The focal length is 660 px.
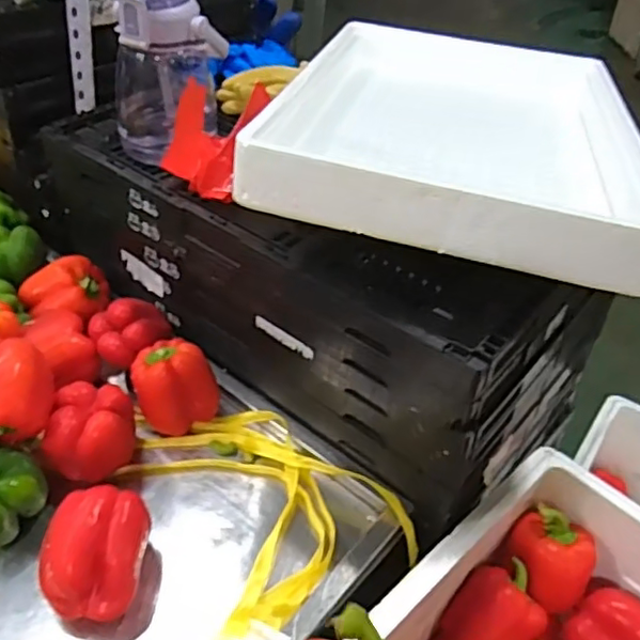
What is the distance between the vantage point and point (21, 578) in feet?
1.983

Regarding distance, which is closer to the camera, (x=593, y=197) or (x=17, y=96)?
(x=593, y=197)

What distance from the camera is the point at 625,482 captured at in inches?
48.84

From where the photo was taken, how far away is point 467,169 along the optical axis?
64.5 centimetres

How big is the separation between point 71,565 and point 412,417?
0.313m

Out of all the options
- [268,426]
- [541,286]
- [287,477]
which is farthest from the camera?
[268,426]

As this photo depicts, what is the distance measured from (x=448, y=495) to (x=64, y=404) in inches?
15.00

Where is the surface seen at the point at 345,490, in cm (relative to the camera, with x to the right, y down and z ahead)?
(2.6, 17.4, 67.4)

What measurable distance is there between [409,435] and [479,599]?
209 millimetres

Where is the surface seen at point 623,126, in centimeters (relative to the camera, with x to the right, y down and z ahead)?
(32.0, -20.4, 70.2)

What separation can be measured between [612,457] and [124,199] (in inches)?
39.02

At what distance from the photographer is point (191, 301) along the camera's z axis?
2.455 feet

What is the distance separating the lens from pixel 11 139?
83.0 cm

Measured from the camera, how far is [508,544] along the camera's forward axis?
0.730 m

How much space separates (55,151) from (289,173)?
0.405m

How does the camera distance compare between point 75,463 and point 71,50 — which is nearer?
point 75,463

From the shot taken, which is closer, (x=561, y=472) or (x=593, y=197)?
(x=593, y=197)

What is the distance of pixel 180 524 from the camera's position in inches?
25.33

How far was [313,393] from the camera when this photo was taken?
671 mm

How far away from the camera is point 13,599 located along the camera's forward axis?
588 millimetres

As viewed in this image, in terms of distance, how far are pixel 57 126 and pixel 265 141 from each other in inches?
14.91

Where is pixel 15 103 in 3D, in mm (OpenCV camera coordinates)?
(-378, -269, 799)

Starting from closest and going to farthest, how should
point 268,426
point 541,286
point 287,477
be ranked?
point 541,286
point 287,477
point 268,426
